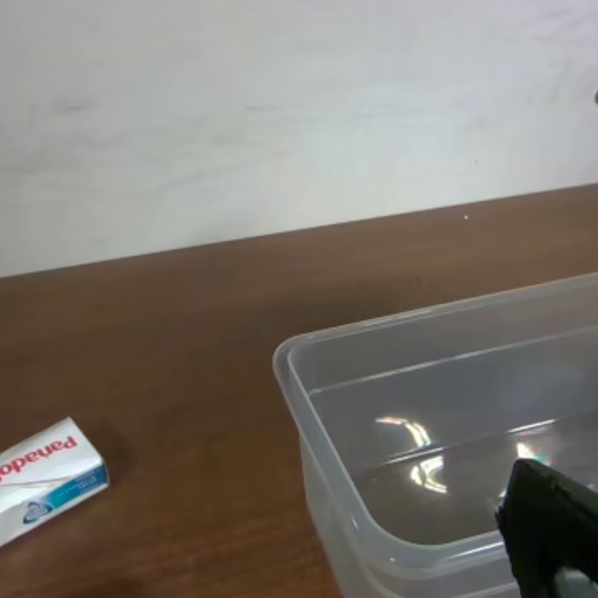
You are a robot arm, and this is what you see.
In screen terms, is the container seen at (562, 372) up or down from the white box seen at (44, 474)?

up

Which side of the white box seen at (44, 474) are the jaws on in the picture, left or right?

right

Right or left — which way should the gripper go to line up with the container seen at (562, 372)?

right

